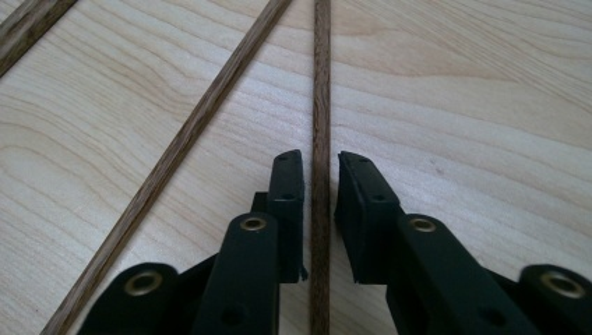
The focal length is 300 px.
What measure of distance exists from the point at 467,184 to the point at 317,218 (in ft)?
0.210

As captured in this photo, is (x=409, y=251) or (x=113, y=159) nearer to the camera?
(x=409, y=251)

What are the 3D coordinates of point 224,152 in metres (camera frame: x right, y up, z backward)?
(-0.028, 0.006, -0.118)

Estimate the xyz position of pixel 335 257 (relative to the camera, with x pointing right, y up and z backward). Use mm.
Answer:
(12, -27, -92)

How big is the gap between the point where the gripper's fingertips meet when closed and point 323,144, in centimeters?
1.6

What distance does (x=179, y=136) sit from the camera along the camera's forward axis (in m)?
0.119

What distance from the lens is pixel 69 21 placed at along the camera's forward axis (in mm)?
135

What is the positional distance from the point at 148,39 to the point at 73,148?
56 mm

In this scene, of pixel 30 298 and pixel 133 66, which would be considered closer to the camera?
pixel 30 298

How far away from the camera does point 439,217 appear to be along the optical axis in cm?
11.3

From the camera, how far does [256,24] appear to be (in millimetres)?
136

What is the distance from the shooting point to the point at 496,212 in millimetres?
113

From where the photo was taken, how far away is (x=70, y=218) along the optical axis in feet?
0.360

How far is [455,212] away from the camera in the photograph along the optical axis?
0.371 feet

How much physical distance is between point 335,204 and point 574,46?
0.448ft

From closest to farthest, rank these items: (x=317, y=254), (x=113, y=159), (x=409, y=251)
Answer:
(x=409, y=251), (x=317, y=254), (x=113, y=159)

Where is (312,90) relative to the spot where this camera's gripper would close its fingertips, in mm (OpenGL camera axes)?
(-2, 39, -15)

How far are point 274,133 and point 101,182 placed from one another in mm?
68

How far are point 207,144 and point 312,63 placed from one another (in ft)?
0.185

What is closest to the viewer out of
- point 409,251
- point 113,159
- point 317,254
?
point 409,251

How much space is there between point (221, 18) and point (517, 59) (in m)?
0.134

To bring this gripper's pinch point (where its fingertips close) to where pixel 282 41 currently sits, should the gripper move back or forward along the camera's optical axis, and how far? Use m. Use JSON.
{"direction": "forward", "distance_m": 0.022}

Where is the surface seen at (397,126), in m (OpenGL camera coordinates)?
(0.041, 0.017, -0.123)

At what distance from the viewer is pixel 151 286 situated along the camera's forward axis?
5.7 cm

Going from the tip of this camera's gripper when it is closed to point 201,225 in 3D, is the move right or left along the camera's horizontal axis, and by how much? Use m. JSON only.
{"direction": "left", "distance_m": 0.043}

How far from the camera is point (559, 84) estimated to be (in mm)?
130

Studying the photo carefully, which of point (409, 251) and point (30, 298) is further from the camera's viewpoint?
point (30, 298)
